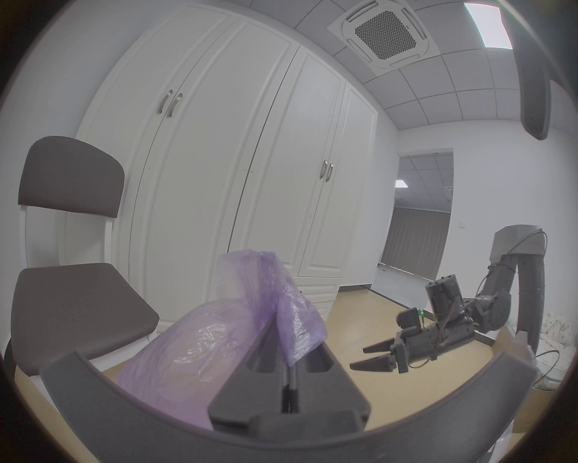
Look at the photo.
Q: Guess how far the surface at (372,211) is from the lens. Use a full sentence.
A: In camera coordinates, the surface at (372,211) has a depth of 2.040m.
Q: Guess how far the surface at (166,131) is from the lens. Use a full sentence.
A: In camera coordinates, the surface at (166,131) has a depth of 0.421m.
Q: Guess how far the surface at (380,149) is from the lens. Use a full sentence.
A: In camera coordinates, the surface at (380,149) has a depth of 1.950m.
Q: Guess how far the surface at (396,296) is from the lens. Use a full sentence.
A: In camera coordinates, the surface at (396,296) has a depth of 2.295m.
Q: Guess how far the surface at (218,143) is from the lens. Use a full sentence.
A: In camera coordinates, the surface at (218,143) has a depth of 0.532m.
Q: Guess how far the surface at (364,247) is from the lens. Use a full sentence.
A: In camera coordinates, the surface at (364,247) has a depth of 2.086m.
